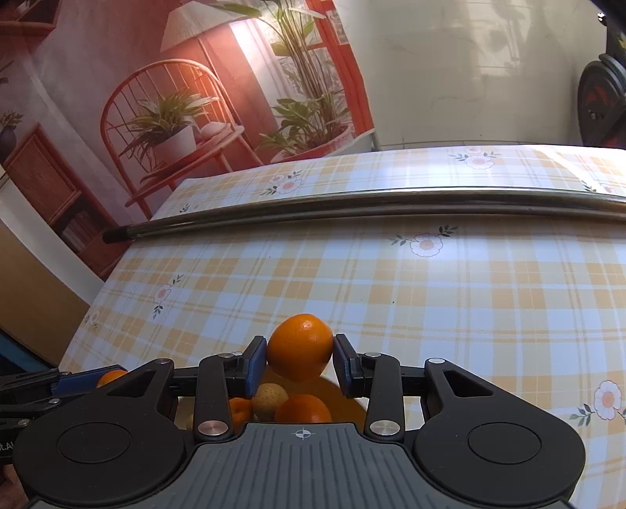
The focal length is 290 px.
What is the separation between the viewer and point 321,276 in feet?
0.92

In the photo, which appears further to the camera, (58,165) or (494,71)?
(494,71)

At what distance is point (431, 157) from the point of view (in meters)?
0.34

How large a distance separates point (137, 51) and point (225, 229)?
2.315 ft

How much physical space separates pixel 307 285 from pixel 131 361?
22.9cm

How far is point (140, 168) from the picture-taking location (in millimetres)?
789

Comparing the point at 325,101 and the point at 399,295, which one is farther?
the point at 325,101

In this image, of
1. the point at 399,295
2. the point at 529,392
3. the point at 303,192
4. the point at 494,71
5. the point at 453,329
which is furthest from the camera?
the point at 494,71

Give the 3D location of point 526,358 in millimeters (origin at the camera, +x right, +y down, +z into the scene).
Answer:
(162, 59, 156)

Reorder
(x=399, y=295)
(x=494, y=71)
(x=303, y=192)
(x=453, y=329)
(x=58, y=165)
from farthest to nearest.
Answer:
(x=494, y=71) → (x=58, y=165) → (x=303, y=192) → (x=399, y=295) → (x=453, y=329)

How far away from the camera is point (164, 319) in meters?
0.32

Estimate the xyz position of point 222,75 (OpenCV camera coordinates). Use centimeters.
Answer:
(-23.5, -61.3, 72.5)

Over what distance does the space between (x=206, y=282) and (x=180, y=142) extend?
67.4 centimetres

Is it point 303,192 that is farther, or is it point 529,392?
point 303,192

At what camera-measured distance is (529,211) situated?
0.701 ft

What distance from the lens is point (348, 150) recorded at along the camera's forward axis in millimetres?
1058

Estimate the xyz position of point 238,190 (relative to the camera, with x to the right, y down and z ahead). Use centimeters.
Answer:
(-9.9, -13.8, 45.9)

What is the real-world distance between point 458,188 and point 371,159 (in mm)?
171

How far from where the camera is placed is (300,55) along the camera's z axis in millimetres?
771

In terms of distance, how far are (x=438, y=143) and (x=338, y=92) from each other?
0.57m

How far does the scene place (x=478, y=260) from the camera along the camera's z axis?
0.22m

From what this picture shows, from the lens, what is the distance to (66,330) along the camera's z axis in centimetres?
95.8

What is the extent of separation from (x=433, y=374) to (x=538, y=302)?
17.6 cm
